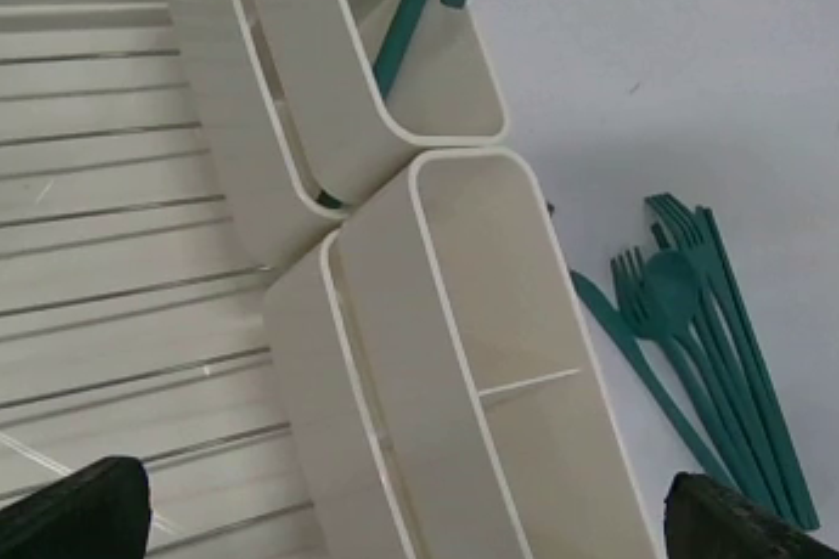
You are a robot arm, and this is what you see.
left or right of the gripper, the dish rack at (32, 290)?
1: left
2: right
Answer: 1
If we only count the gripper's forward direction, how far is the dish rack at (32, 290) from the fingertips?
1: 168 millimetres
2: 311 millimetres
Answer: 1
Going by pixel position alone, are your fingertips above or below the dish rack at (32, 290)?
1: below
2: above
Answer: 1
